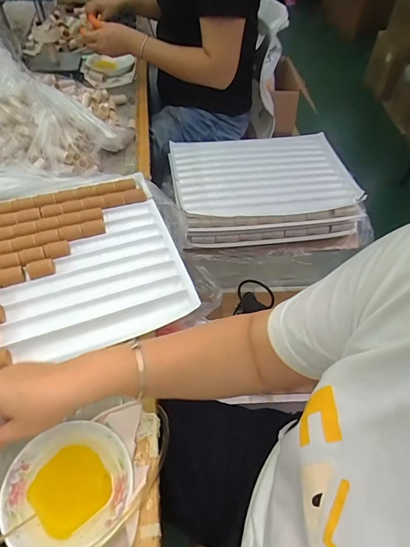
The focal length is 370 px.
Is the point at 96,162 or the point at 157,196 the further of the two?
the point at 96,162

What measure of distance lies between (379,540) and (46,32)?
1.207 meters

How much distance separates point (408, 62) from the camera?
85.54 inches

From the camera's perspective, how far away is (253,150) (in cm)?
103.5

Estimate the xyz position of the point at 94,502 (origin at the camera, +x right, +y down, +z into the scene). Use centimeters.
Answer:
(-11.8, 24.5, 39.9)

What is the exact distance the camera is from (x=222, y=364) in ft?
1.349

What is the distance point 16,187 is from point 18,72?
0.284 m

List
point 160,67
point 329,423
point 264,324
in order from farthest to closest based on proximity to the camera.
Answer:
point 160,67, point 264,324, point 329,423

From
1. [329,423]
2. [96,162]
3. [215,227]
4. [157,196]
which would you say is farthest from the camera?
[215,227]

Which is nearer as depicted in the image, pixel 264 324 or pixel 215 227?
pixel 264 324

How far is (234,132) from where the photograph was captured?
117.0cm

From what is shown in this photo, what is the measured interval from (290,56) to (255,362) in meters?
2.011

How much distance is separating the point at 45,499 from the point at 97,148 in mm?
657

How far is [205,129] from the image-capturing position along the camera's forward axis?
1106 mm

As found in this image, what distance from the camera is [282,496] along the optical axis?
35.1cm

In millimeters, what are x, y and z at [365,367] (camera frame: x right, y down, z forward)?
(106, 62, 245)

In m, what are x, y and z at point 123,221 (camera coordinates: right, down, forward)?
(-0.136, -0.086, 0.621)

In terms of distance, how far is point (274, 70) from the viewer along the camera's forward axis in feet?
5.785

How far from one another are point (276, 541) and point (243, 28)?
953mm

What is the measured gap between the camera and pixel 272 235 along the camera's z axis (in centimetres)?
92.6

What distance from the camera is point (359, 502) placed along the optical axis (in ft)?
0.767

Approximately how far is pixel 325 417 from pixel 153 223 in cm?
43.0

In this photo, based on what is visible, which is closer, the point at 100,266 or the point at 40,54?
the point at 100,266
